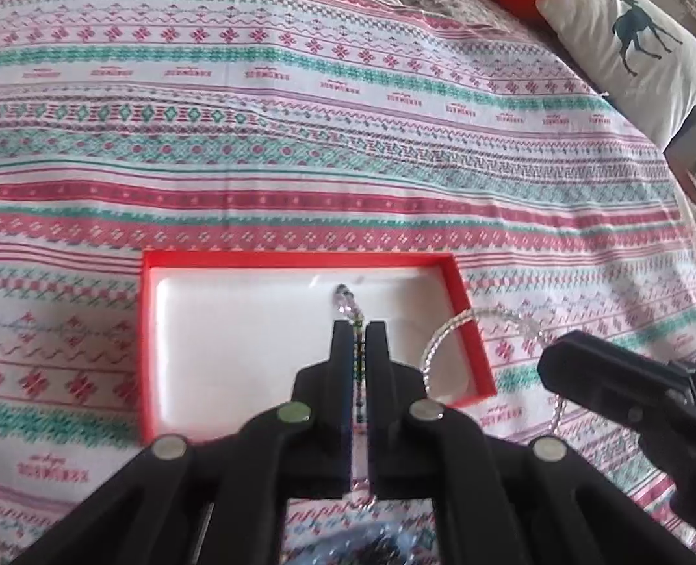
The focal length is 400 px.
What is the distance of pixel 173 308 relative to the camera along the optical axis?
7.29 inches

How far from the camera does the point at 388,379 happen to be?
9.4 cm

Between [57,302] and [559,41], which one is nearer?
[57,302]

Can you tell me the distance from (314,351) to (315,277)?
4.0 centimetres

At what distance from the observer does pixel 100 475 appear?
6.25 inches

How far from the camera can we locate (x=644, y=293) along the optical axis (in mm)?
364

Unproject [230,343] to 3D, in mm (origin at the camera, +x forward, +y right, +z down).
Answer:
(192, -58, 31)

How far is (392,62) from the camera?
374 millimetres

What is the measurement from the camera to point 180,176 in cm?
24.9

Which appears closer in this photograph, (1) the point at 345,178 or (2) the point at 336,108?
(1) the point at 345,178

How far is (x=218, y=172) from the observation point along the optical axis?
10.19 inches

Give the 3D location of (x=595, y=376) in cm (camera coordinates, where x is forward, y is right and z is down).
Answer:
(10.5, 7.6, 3.1)

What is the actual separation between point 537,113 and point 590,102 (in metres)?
0.086

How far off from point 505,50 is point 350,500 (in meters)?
0.510

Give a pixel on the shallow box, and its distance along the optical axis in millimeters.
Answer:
(302, 260), 212 millimeters

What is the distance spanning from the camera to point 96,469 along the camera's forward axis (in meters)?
0.159

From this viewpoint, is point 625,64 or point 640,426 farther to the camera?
point 625,64

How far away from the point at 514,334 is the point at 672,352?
0.756 feet
